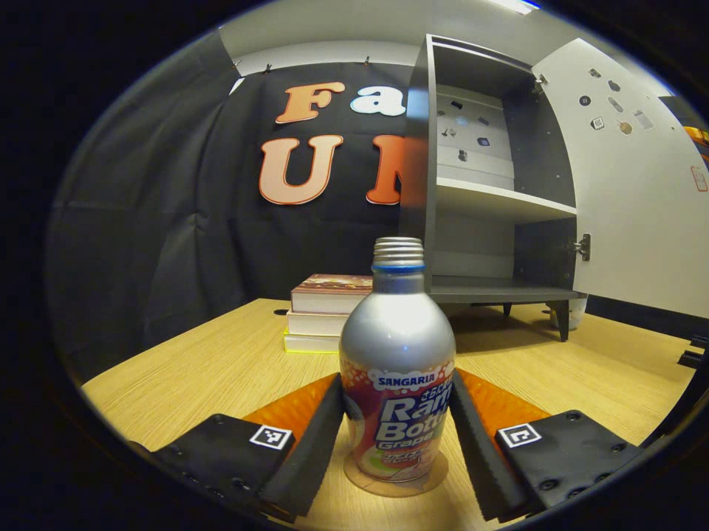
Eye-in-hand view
> What distance is there between the silver bottle @ <396, 346> and the grey cabinet @ <492, 210>? (Unit: centimeters)
48.5 centimeters
> which of the grey cabinet @ <492, 210> and the table @ <219, 369> does the camera see from farther away
the grey cabinet
> Which is nearest the camera out of the point at <529, 241> and the silver bottle @ <396, 346>?
the silver bottle @ <396, 346>
> Tell me if the point at <452, 153> is nearer to the camera than 130 centimeters.
yes
